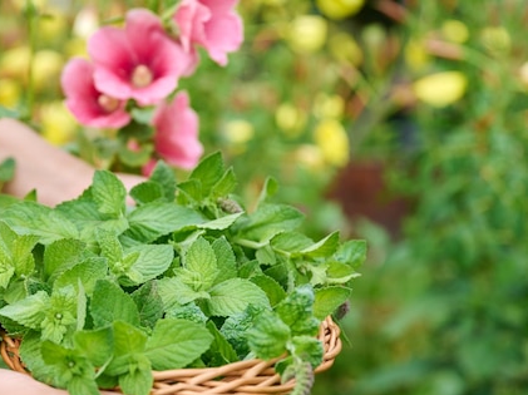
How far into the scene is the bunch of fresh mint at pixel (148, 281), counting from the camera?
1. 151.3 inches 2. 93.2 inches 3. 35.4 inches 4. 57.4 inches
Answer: 3.
